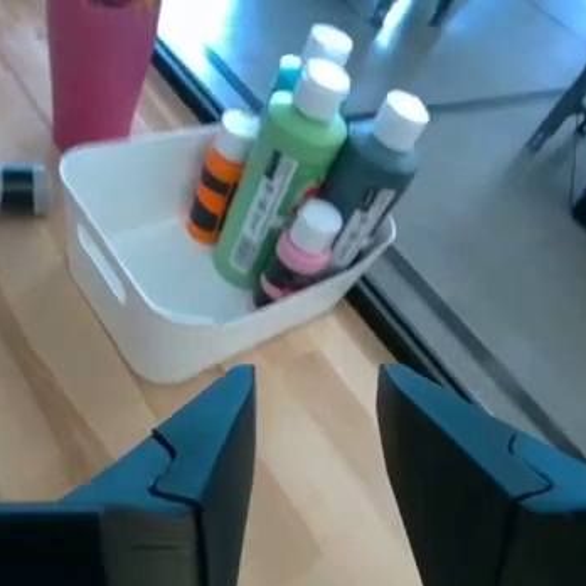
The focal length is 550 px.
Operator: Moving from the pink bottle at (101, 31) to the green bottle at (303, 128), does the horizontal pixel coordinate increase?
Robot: Yes
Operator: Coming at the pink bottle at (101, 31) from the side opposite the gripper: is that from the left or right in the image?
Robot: Left
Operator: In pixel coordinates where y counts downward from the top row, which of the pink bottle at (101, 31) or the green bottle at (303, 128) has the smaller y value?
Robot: The pink bottle
